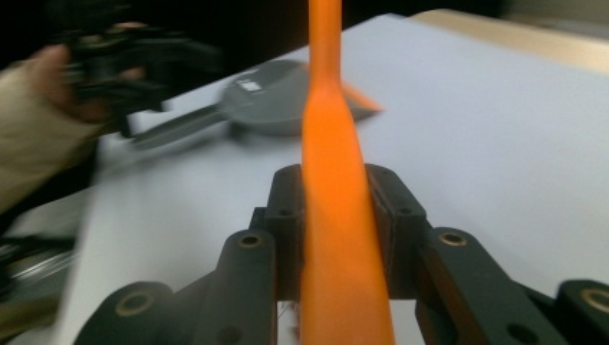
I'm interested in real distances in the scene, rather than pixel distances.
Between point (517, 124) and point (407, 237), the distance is 25 cm.
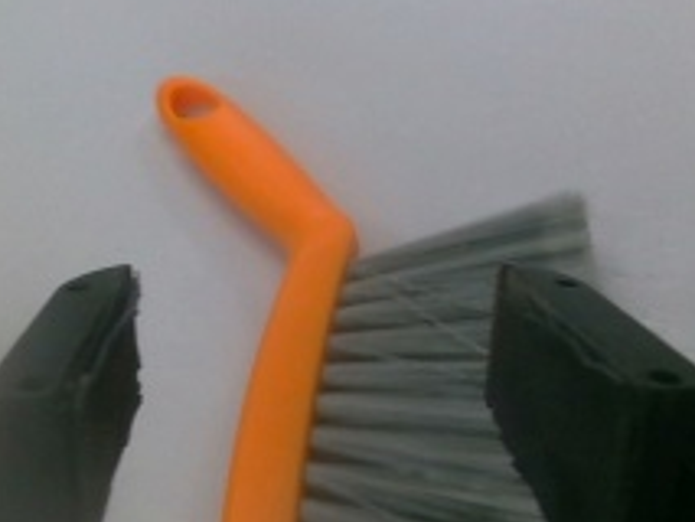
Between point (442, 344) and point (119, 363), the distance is 11 cm.
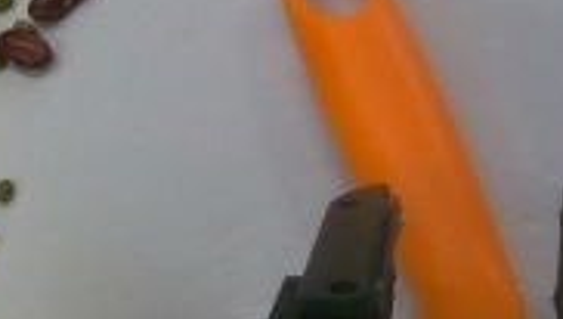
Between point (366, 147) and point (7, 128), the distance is 9 cm.
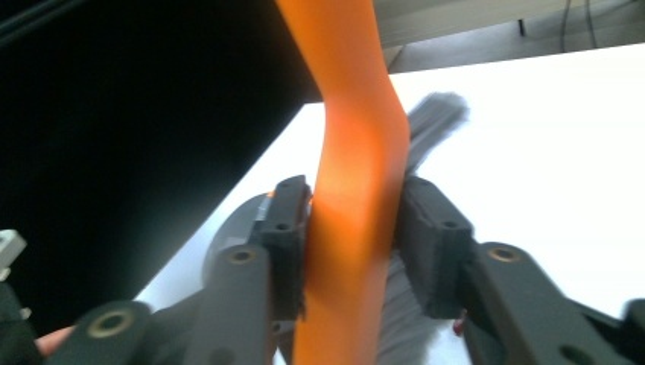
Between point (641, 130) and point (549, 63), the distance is 16 cm.
